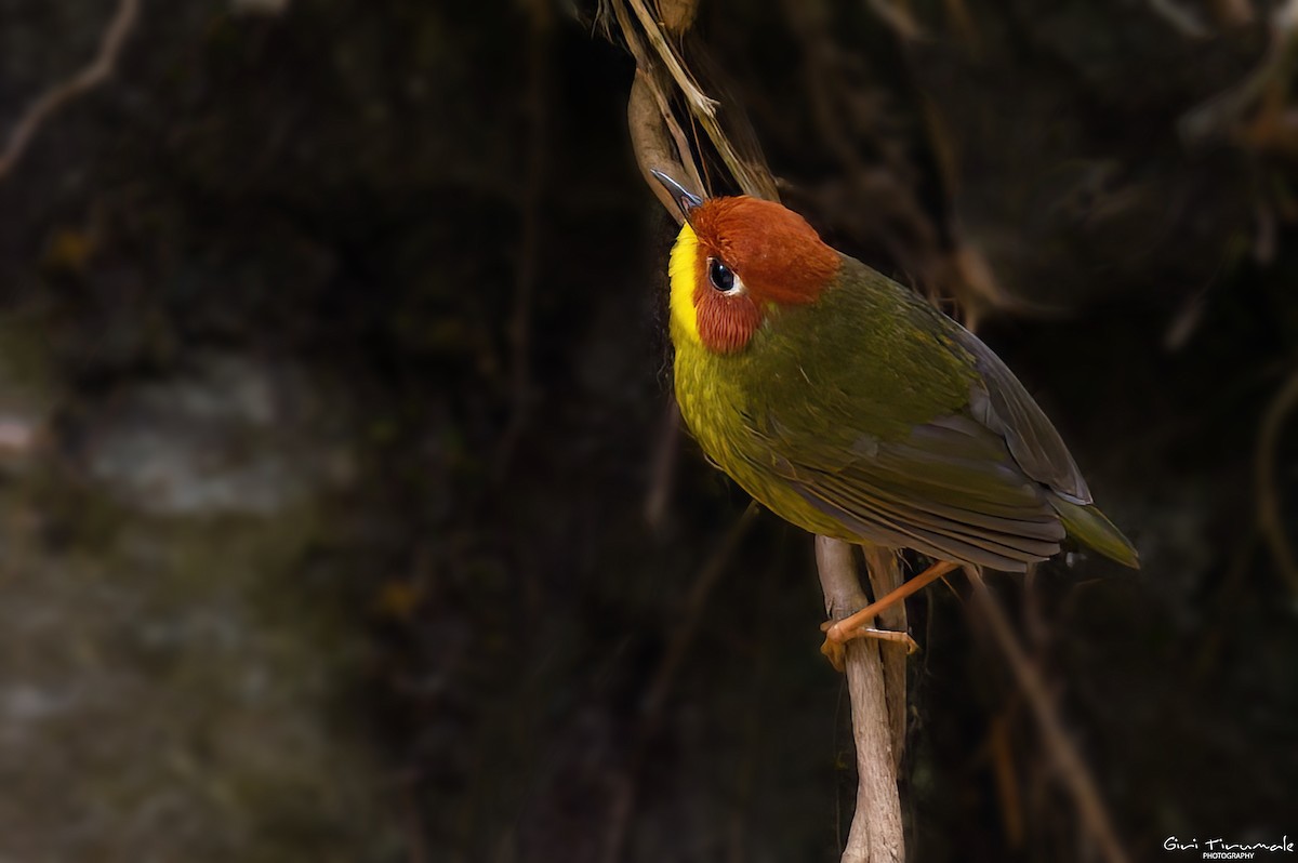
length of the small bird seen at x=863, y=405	9 cm.
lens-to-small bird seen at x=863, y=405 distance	28 cm.
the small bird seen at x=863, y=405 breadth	4 cm.
